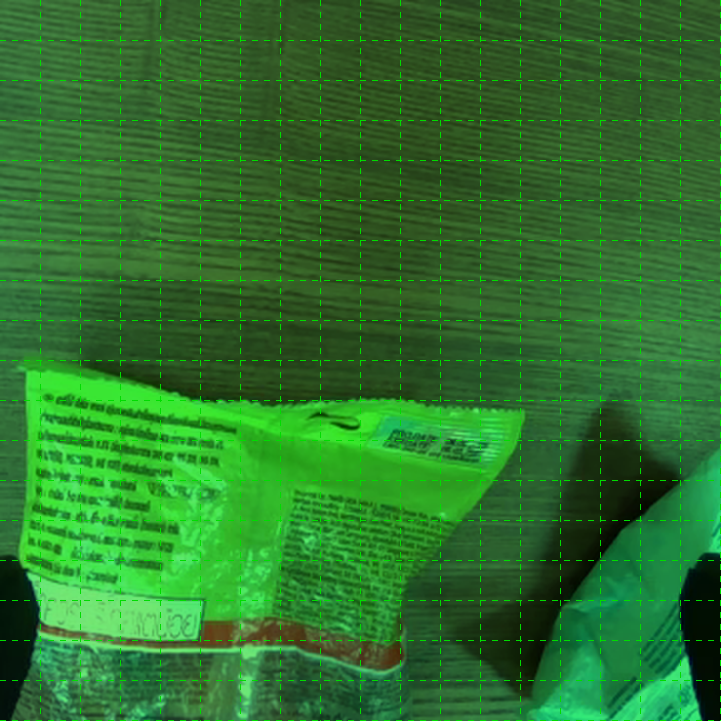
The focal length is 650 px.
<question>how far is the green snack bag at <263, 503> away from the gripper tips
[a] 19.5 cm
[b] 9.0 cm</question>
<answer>b</answer>
